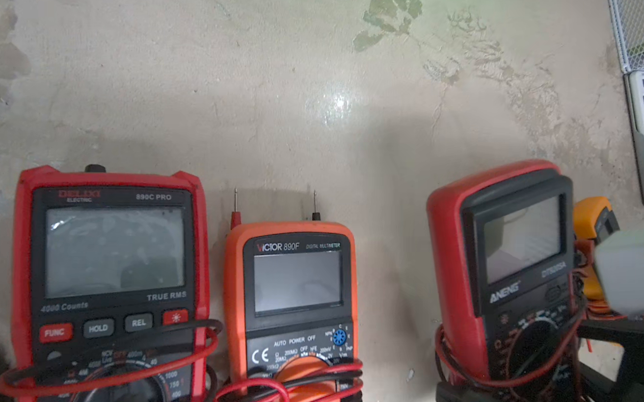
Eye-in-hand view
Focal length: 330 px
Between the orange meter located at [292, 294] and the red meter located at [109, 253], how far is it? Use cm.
9.3 cm.
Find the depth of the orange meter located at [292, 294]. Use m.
0.183 m.
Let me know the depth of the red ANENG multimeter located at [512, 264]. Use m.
0.190 m.
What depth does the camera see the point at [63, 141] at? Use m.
0.179 m.
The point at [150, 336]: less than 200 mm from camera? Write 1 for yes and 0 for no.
1
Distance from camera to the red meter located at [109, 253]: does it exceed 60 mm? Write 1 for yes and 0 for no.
1
